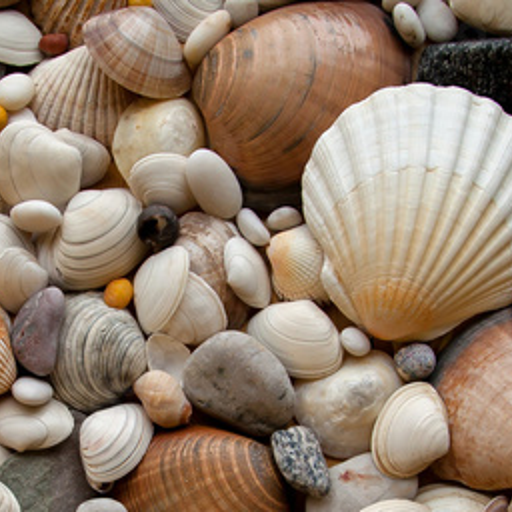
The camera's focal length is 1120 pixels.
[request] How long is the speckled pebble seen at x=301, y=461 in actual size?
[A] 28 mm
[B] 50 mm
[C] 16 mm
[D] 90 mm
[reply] [A] 28 mm
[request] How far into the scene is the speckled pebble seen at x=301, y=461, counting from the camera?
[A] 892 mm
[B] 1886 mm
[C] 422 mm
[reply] [C] 422 mm
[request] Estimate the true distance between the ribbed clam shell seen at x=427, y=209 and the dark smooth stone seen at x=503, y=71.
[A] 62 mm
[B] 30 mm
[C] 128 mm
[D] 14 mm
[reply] [A] 62 mm
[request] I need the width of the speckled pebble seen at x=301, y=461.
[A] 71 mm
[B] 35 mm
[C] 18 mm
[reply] [C] 18 mm
